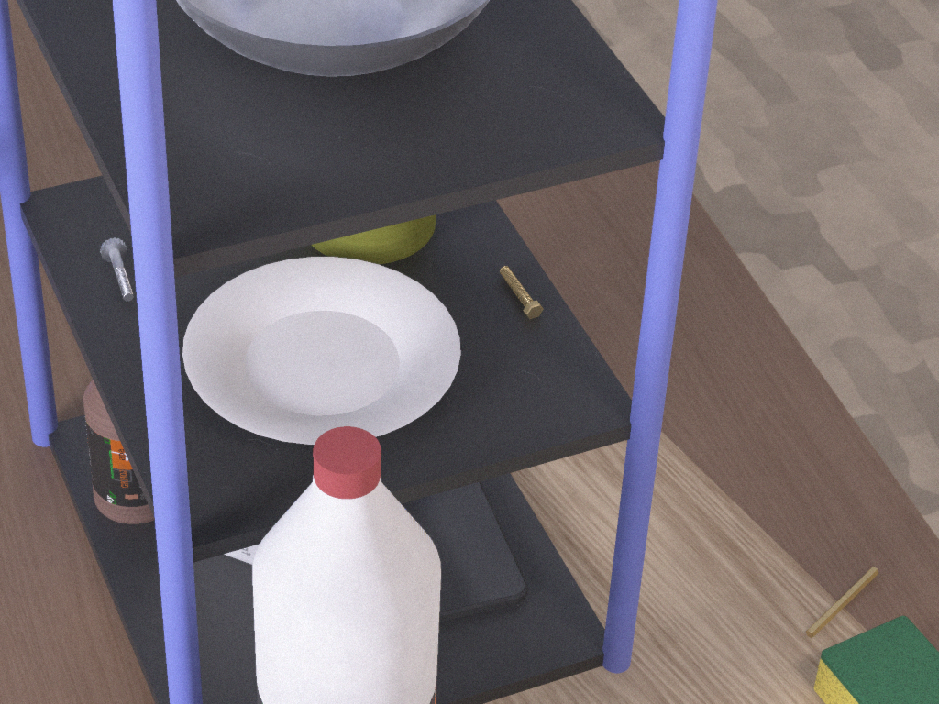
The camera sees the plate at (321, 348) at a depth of 123cm.
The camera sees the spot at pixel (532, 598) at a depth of 136cm.
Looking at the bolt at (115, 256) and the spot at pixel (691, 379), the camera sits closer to the bolt at (115, 256).
